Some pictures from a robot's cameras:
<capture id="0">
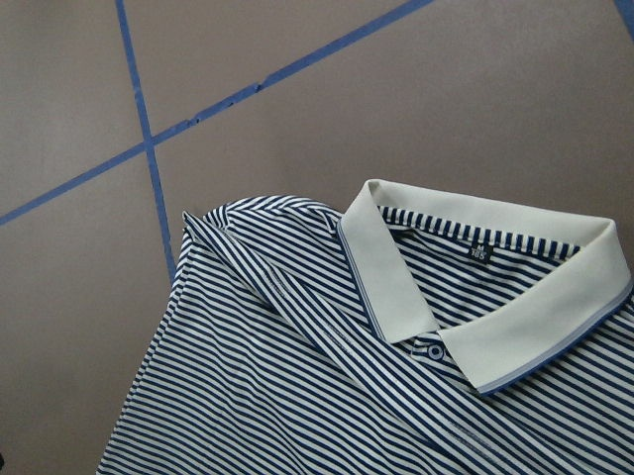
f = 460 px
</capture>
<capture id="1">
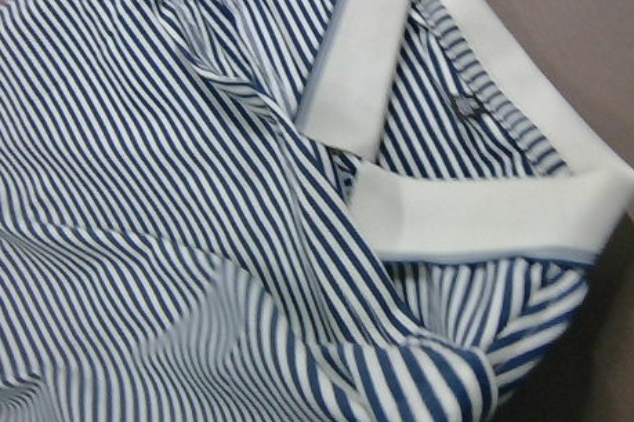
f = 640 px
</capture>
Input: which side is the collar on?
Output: Right
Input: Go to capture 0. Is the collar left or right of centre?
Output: Right
